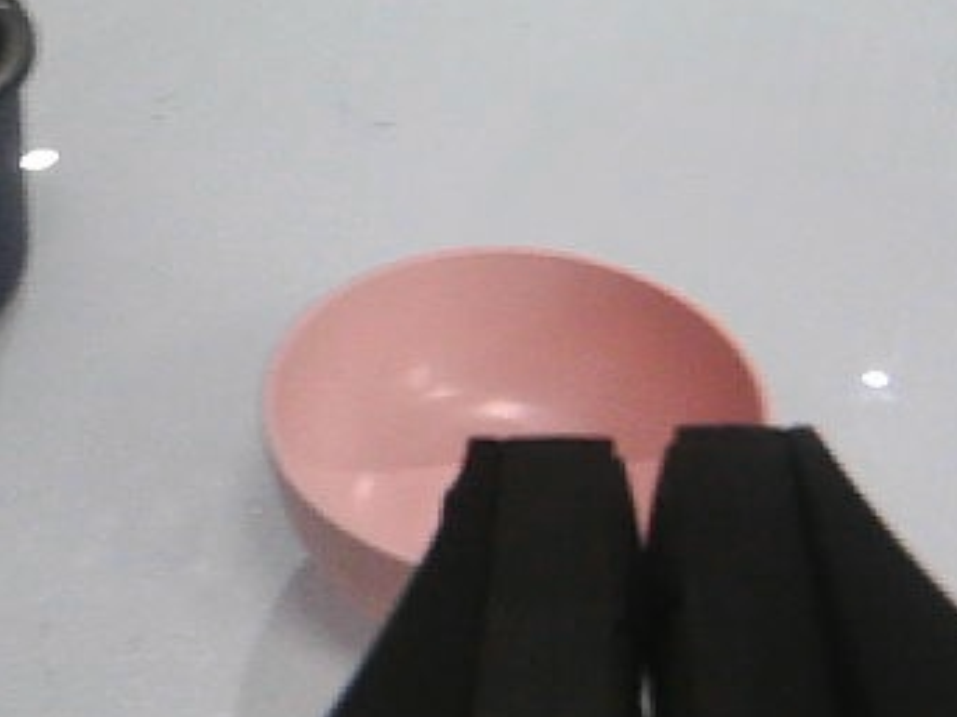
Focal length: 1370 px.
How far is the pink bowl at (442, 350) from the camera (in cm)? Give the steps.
True size: about 13.0 cm
Edge pixels: (272, 444), (725, 335)
Apparent size = sqrt((725 - 272)^2 + (444 - 335)^2) = 466 px
Depth = focal length * true size / apparent size = 1370 * 13.0 / 466 = 38.2 cm
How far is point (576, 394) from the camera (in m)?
0.419
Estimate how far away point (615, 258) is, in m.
0.536
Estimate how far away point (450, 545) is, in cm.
9.2
